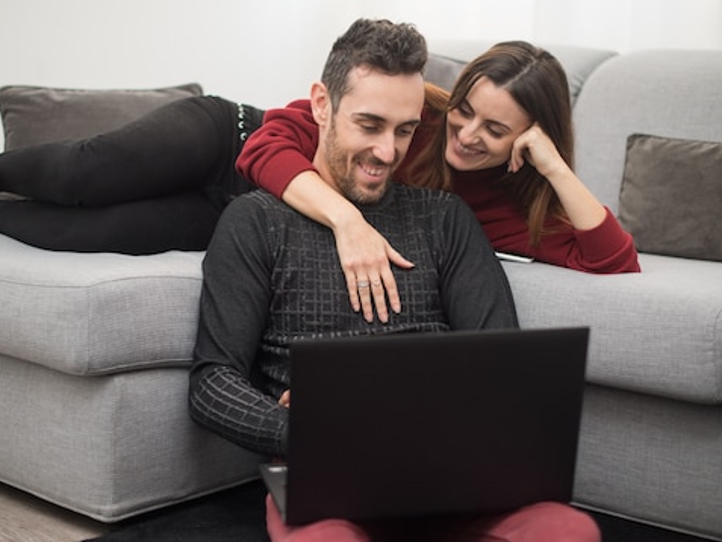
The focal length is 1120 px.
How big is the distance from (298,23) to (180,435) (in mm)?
2415

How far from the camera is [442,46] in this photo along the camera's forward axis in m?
3.04

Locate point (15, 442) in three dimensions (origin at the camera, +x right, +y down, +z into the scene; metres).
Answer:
(-0.61, 0.31, 1.99)

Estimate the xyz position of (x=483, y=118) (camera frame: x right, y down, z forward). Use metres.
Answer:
(0.22, -0.27, 2.01)

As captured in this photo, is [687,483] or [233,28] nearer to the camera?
[687,483]

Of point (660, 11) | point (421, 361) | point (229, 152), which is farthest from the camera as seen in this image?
point (660, 11)

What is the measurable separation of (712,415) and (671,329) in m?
0.17

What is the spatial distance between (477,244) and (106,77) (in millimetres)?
1993

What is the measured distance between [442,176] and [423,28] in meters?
1.89

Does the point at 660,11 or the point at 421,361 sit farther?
the point at 660,11

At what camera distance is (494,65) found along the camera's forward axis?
6.60 ft

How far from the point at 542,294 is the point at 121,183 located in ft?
2.60

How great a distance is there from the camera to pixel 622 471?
78.0 inches

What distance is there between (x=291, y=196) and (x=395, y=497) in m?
0.70

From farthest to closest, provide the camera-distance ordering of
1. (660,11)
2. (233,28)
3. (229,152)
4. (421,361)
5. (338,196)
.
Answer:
1. (233,28)
2. (660,11)
3. (229,152)
4. (338,196)
5. (421,361)

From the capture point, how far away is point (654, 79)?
8.78 feet

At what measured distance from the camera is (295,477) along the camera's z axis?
4.26 ft

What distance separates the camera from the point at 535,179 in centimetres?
212

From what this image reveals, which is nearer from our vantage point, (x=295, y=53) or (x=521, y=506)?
(x=521, y=506)

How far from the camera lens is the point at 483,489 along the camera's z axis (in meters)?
1.35

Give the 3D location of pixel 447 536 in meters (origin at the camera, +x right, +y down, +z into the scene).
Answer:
(0.12, 0.36, 1.55)

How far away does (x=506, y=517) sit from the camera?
4.82 feet

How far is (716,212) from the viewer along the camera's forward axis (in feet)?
7.80
